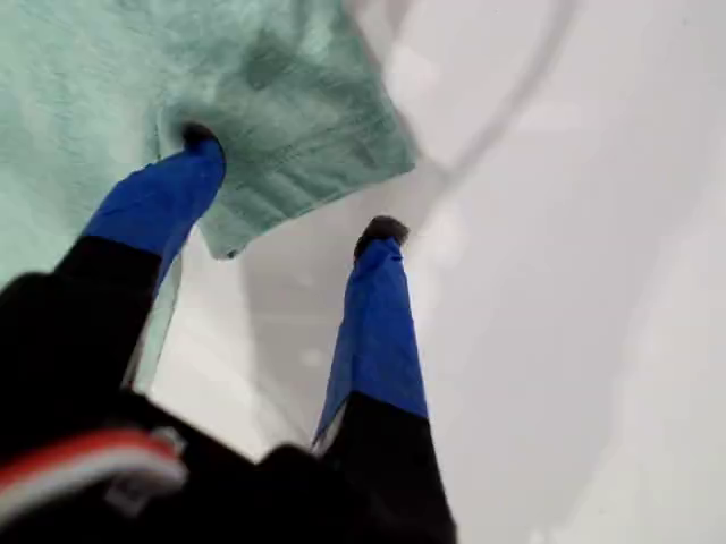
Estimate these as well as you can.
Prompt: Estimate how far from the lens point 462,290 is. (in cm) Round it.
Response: about 21 centimeters

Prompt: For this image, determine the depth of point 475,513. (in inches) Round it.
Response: about 11 inches

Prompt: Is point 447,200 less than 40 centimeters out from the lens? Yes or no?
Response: yes

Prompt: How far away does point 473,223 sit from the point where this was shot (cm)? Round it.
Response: about 19 centimeters

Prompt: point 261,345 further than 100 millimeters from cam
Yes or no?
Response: yes

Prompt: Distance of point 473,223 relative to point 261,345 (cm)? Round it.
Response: about 11 centimeters

